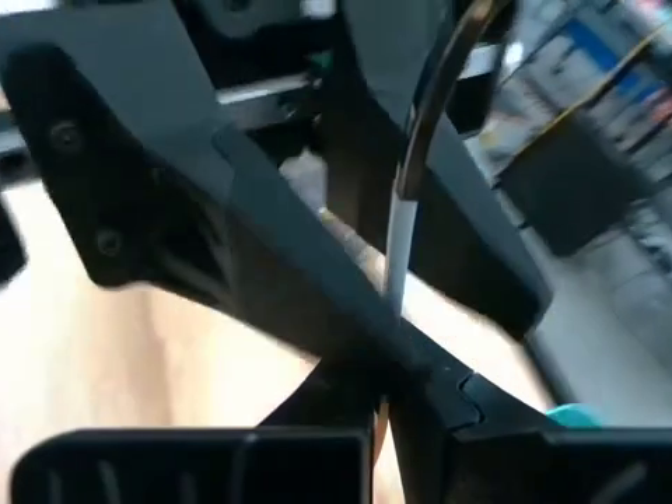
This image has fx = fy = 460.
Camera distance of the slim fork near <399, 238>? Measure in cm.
8.4 cm

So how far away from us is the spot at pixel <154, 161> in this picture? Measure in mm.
72 mm

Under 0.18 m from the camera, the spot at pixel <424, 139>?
Yes

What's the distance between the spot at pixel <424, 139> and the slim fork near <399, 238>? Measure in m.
0.018 m

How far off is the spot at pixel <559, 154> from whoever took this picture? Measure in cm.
221.1 cm

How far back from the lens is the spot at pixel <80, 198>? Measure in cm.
8.5 cm

